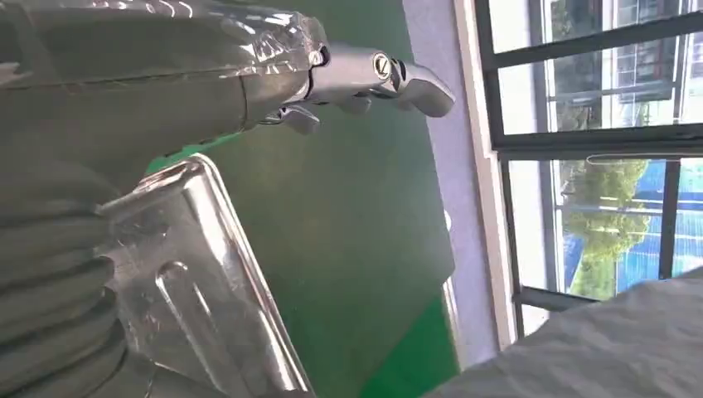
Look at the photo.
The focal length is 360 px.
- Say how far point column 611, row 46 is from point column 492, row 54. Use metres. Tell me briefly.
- Around 0.66 m, point to point.
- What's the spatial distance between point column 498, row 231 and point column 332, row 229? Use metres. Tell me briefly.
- Somewhere around 2.40 m.
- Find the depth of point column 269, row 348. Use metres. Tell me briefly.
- Approximately 0.30 m.
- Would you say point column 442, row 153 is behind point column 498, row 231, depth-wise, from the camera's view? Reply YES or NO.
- NO.
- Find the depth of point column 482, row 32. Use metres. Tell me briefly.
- Approximately 2.27 m.
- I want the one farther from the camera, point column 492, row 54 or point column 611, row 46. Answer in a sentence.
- That would be point column 492, row 54.
